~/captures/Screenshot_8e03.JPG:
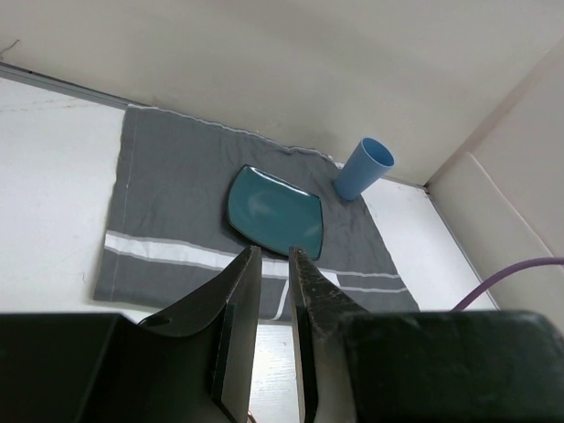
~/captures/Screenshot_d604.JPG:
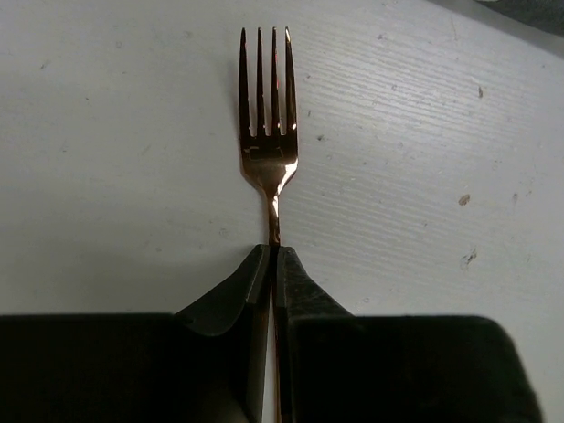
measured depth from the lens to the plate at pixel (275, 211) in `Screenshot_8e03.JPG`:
63.7 cm.
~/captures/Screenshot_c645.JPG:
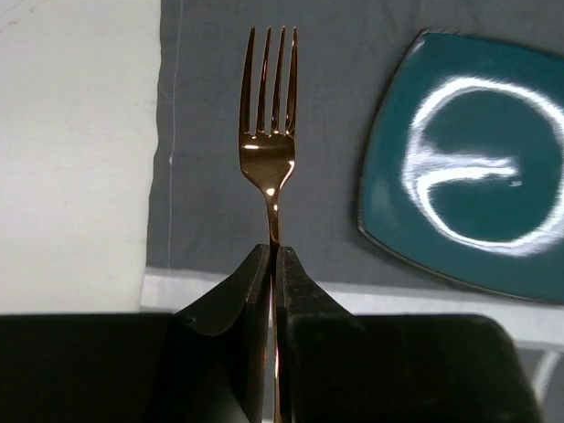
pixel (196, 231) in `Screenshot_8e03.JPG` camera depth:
53.8 cm.
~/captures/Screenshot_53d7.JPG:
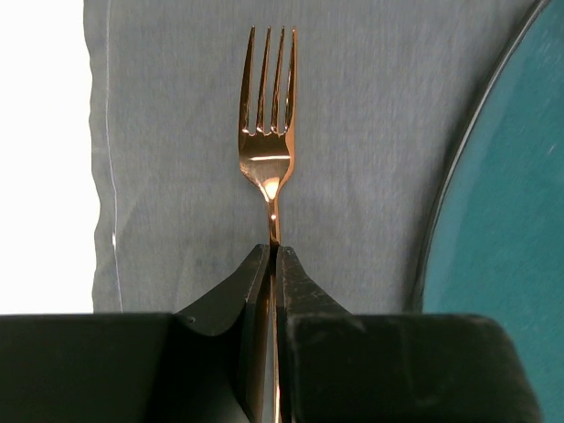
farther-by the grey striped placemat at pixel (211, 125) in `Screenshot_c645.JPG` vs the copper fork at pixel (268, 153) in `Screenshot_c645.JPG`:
14.5 cm.
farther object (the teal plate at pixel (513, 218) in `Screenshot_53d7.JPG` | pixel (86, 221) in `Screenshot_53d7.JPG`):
Pixel (86, 221) in `Screenshot_53d7.JPG`.
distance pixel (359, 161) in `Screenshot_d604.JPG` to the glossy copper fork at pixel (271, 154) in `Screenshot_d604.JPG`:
3.8 cm.
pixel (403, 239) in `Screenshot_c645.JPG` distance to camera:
25.5 cm.
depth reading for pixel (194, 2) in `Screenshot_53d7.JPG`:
16.9 cm.
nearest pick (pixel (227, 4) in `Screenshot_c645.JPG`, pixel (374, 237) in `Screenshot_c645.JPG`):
Pixel (374, 237) in `Screenshot_c645.JPG`.
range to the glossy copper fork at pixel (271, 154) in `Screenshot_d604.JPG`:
14.4 cm.
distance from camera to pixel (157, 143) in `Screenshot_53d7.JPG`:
17.9 cm.
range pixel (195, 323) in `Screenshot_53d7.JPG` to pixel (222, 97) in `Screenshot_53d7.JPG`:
12.4 cm.
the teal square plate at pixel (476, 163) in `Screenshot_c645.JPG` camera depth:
25.7 cm.
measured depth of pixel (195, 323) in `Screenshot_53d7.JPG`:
7.0 cm.
